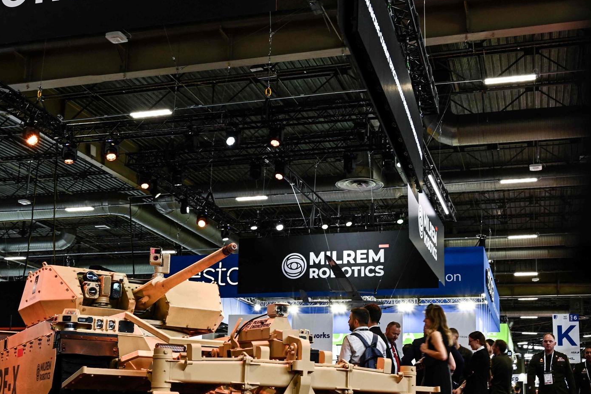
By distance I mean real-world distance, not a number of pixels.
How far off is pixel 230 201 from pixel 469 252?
22.2 ft

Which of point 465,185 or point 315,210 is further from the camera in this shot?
point 315,210

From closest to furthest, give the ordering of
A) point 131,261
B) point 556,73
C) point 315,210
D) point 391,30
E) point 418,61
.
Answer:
1. point 391,30
2. point 418,61
3. point 556,73
4. point 315,210
5. point 131,261

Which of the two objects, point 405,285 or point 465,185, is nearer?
point 405,285

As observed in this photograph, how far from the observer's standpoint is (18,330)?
397 inches

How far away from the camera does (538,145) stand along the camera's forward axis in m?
19.6

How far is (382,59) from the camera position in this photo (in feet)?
20.9

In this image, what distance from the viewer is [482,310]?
20.8 m

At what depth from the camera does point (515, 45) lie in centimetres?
1429

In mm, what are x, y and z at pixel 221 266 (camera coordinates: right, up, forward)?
(-1929, -1820, 20632)

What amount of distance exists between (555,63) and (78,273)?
10.3 m

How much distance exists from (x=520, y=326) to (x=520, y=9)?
31554mm

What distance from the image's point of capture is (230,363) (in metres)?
6.46

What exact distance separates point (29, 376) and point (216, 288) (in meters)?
2.64

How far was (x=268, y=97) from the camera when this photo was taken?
521 inches

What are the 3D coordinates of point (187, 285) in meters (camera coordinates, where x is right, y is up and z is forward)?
(-1.28, -1.05, 9.42)

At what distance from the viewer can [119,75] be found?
545 inches

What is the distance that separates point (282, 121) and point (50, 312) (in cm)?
818

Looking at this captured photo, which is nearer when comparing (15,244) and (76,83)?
(76,83)

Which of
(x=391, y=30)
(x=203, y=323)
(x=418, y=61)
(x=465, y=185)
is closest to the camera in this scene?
(x=391, y=30)

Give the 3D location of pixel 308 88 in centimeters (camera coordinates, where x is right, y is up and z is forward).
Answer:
(26, 225, 1690)

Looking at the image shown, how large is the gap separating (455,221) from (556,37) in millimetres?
10172

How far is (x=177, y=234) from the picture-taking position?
2544cm
